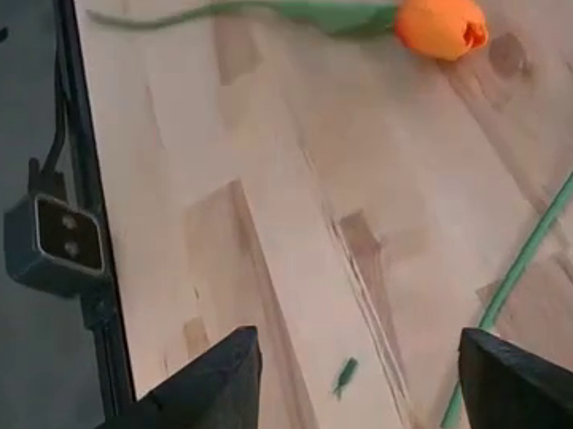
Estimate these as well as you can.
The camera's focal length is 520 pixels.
### Relative to the gripper, how far over to the left or right is the long loose green stem at [559, 208]?
A) 9.4 cm to the left
B) 9.4 cm to the right
B)

### Forward distance along the tool axis, fingertips to the long loose green stem at [559, 208]?
A) 7.1 cm
B) 12.4 cm
B)

